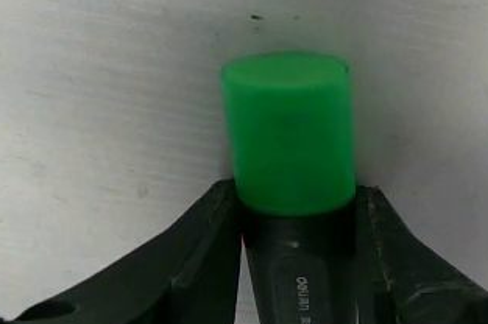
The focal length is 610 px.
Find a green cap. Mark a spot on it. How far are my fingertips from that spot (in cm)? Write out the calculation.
Where the fingertips would meet: at (299, 198), depth ≈ 14.9 cm
Green cap: at (287, 100), depth ≈ 11.8 cm
Ahead = object depth − fingertip depth = 11.8 − 14.9 = -3.1 cm
Right of the fingertips ≈ -0.1 cm
Down from the fingertips ≈ -2.2 cm
Distance = √(ahead² + right² + down²) = √((-3.1)² + (-0.1)² + (-2.2)²) = 3.8 cm
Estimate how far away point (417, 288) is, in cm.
8.3
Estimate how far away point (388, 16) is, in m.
0.126
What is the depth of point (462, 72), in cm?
13.4
